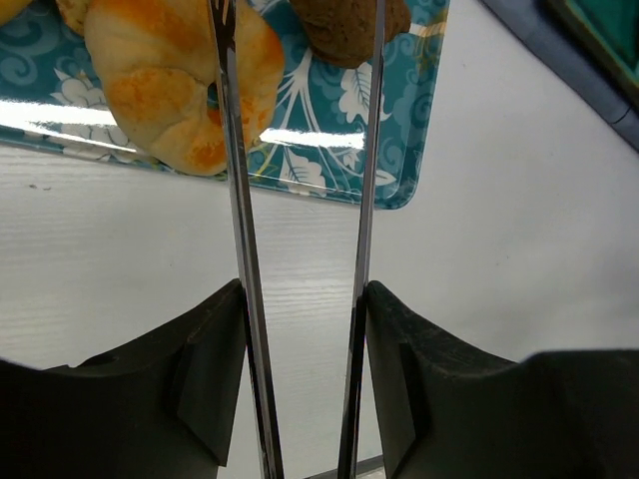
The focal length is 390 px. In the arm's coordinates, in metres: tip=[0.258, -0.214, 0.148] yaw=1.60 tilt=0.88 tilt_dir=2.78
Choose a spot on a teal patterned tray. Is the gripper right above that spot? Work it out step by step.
Teal patterned tray: pixel (310, 154)
Spot straight below the gripper: (232, 252)
Gap right in the picture: about 0.057 m
Gap up in the picture: about 0.068 m
Picture right, in the arm's axes = (cos(yaw), sin(yaw)) = (cos(1.60), sin(1.60)) = (-0.029, 1.000)
Picture up, in the arm's axes = (-sin(yaw), cos(yaw)) = (-1.000, -0.029)
Move = gap right * picture right + gap up * picture up = 0.057 * (-0.029, 1.000) + 0.068 * (-1.000, -0.029) = (-0.070, 0.055) m
Target = tip + move = (0.258, -0.214) + (-0.070, 0.055) = (0.188, -0.159) m
Length of the move = sqrt((-0.070)^2 + 0.055^2) = 0.089 m
Lined up (within 0.02 m)? 0.089 >= 0.02, so no
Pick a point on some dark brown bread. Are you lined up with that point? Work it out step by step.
Dark brown bread: pixel (337, 25)
Spot straight below the gripper: (232, 252)
Gap right in the picture: about 0.052 m
Gap up in the picture: about 0.136 m
Picture right, in the arm's axes = (cos(yaw), sin(yaw)) = (cos(1.60), sin(1.60)) = (-0.029, 1.000)
Picture up, in the arm's axes = (-sin(yaw), cos(yaw)) = (-1.000, -0.029)
Move = gap right * picture right + gap up * picture up = 0.052 * (-0.029, 1.000) + 0.136 * (-1.000, -0.029) = (-0.138, 0.048) m
Target = tip + move = (0.258, -0.214) + (-0.138, 0.048) = (0.120, -0.166) m
Length of the move = sqrt((-0.138)^2 + 0.048^2) = 0.146 m
Lined up (within 0.02 m)? 0.146 >= 0.02, so no
